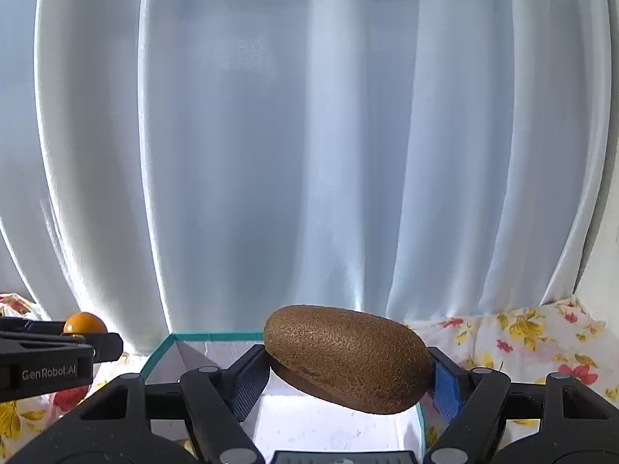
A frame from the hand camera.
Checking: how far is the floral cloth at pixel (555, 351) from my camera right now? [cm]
Close to 49.0 cm.
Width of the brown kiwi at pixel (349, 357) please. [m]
Approximately 0.033 m.
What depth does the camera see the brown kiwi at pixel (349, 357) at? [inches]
It's roughly 4.5 in from the lens.
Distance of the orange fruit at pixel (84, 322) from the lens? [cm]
17.4 cm from the camera.
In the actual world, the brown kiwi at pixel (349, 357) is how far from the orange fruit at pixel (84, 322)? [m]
Roughly 0.169 m.
